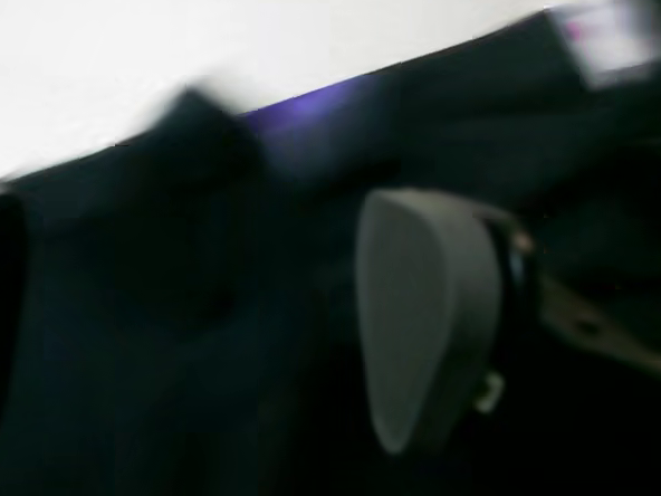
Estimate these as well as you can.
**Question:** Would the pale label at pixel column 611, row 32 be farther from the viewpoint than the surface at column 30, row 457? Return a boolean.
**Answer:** true

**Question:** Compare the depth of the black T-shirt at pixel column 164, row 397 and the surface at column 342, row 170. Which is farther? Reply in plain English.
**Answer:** I think the surface at column 342, row 170.

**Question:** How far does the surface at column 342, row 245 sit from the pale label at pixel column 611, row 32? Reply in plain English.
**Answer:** ~18.7 cm

